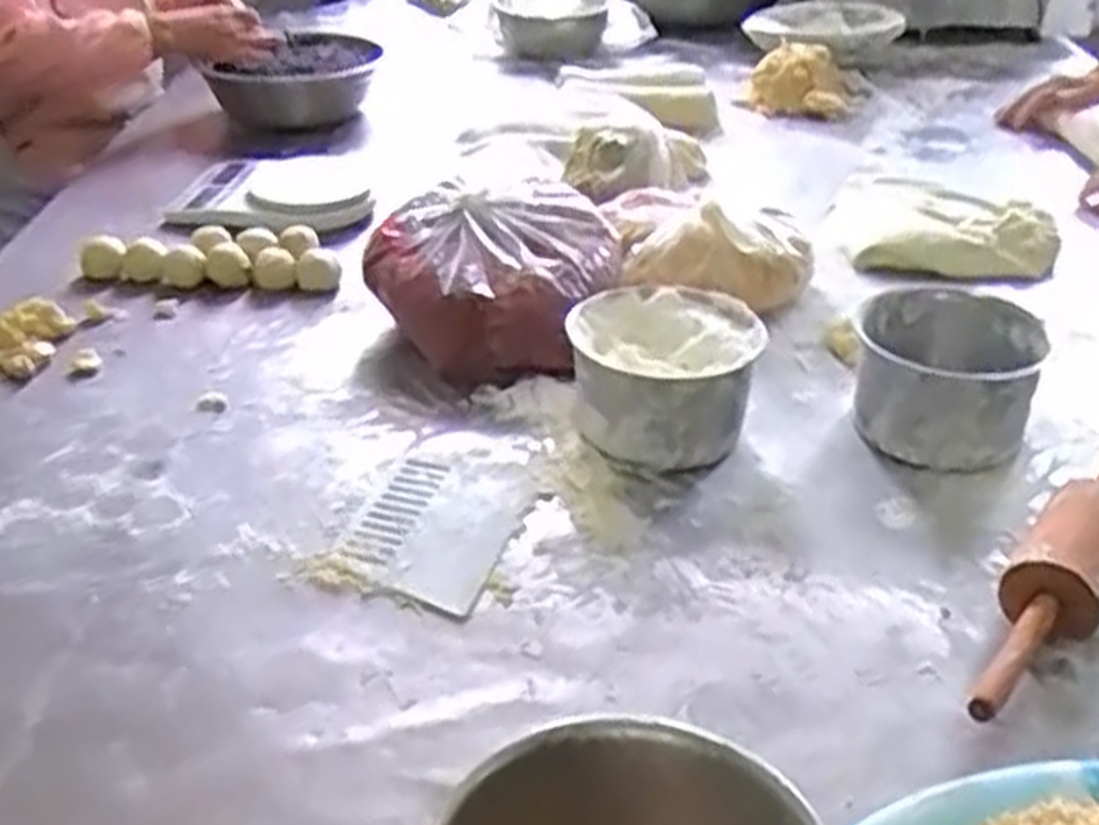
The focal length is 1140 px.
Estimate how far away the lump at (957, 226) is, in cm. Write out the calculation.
Endpoints: (826, 218), (1060, 241)
True size ≈ 24.7 cm
Apparent size = √((1060 - 826)² + (241 - 218)²) = 235 px
Depth = focal length × true size / apparent size = 1140 × 24.7 / 235 = 119.8 cm
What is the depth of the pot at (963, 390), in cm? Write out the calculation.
Endpoints: (855, 375), (1041, 375)
True size ≈ 14.6 cm
Apparent size = 1041 - 855 = 186 px
Depth = focal length × true size / apparent size = 1140 × 14.6 / 186 = 89.5 cm
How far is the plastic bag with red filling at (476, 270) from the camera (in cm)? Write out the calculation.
Endpoints: (362, 268), (621, 268)
True size ≈ 22.9 cm
Apparent size = 621 - 362 = 259 px
Depth = focal length × true size / apparent size = 1140 × 22.9 / 259 = 100.8 cm
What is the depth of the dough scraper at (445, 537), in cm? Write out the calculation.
Endpoints: (499, 469), (424, 604)
True size ≈ 11.0 cm
Apparent size = √((499 - 424)² + (604 - 469)²) = 154 px
Depth = focal length × true size / apparent size = 1140 × 11.0 / 154 = 81.4 cm
